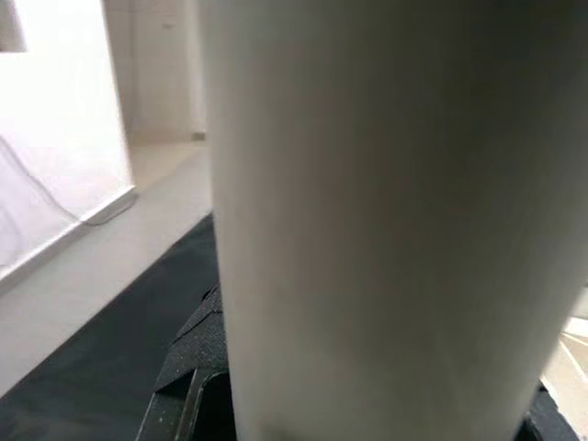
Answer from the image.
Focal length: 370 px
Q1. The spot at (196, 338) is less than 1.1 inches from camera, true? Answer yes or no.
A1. no

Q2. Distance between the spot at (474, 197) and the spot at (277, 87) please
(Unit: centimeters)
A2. 2.8 centimeters

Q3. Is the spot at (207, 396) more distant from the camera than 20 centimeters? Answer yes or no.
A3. no

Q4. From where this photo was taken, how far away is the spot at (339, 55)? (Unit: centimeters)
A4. 4.3 centimeters

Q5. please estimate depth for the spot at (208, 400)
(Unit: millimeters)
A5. 62 millimeters

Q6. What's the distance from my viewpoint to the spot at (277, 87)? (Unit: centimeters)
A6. 4.6 centimeters

